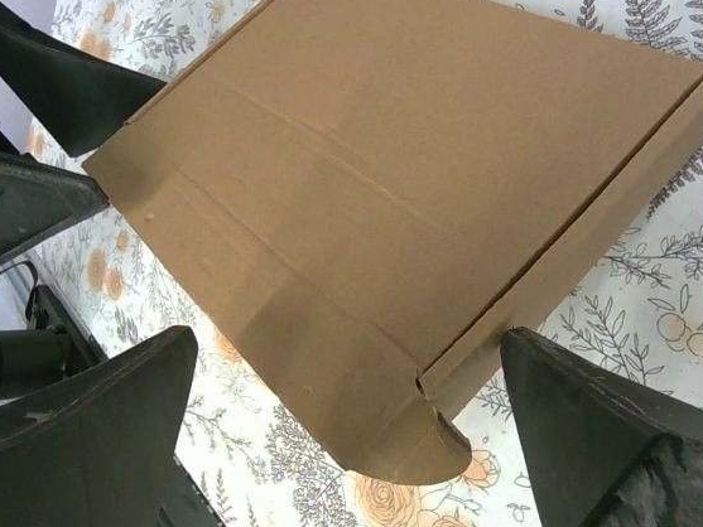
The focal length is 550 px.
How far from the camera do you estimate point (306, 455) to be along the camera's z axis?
1.000 feet

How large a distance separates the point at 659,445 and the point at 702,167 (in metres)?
0.15

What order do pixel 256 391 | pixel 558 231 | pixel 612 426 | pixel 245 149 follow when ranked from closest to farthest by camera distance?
pixel 612 426 → pixel 558 231 → pixel 245 149 → pixel 256 391

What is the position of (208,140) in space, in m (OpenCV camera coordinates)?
(-0.058, -0.050, 0.223)

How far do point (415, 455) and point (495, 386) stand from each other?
0.10 meters

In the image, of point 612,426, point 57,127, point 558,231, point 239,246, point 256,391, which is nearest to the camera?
point 612,426

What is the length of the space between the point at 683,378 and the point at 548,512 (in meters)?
0.10

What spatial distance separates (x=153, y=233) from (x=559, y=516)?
165mm

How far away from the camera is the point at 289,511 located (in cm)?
31.1

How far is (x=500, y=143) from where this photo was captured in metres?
0.17

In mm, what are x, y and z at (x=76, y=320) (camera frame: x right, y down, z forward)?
(-266, 56, 523)

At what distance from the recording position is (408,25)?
0.22m

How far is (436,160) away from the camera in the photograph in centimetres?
17.7

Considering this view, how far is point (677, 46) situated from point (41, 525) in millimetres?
227

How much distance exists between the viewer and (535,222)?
0.15 m

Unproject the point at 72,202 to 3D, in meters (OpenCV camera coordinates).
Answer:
(-0.103, -0.023, 0.201)

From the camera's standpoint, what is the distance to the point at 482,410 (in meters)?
0.23

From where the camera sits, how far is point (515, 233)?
155 mm

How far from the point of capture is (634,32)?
20.2cm

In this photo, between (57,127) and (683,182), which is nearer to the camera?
(683,182)

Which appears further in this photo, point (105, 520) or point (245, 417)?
point (245, 417)

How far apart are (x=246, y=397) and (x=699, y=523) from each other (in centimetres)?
30.2

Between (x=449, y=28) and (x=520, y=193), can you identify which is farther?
(x=449, y=28)
